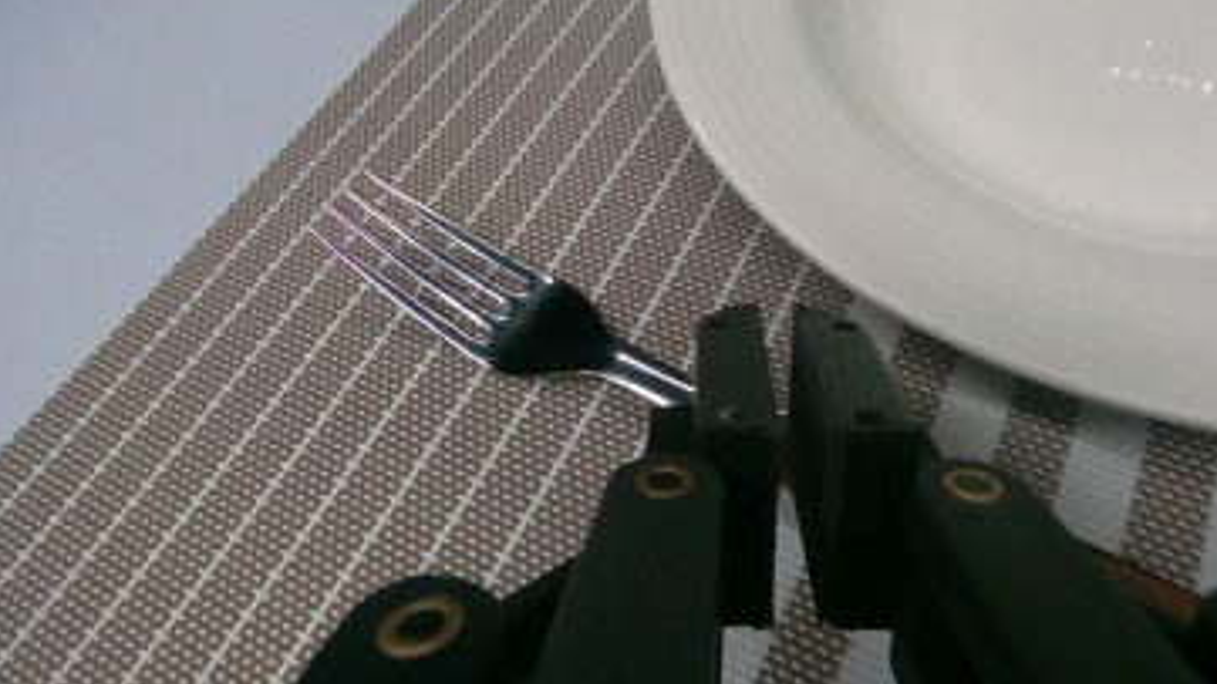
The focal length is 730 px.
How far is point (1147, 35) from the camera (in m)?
0.166
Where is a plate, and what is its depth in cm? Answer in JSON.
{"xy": [1056, 109], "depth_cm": 15.9}
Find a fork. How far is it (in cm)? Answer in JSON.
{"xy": [503, 311], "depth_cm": 15.7}
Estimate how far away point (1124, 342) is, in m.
0.104
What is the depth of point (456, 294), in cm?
16.1
